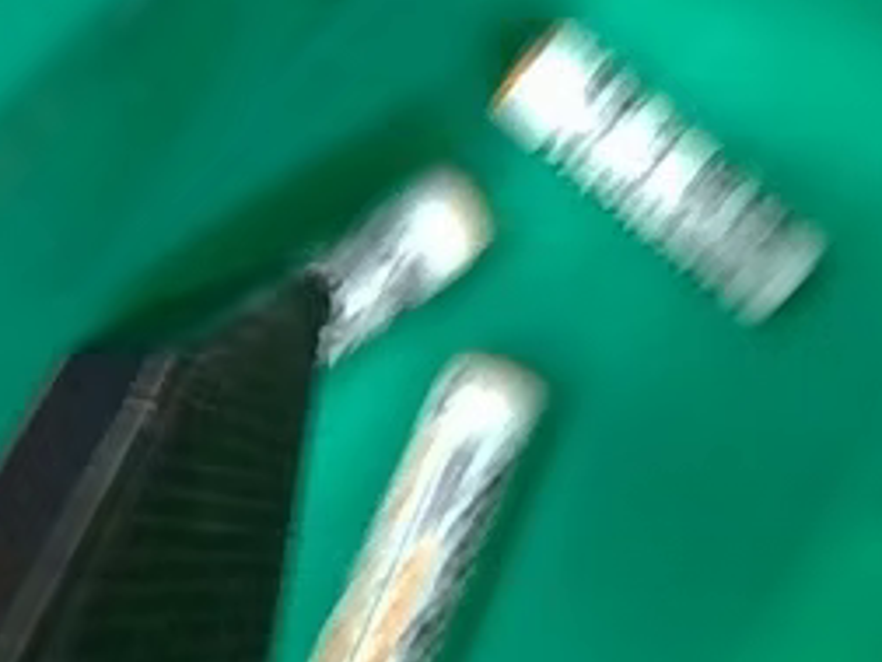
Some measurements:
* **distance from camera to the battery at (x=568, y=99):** 19.1cm.
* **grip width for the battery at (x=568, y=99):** 1.6cm.
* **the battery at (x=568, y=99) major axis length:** 5.0cm.
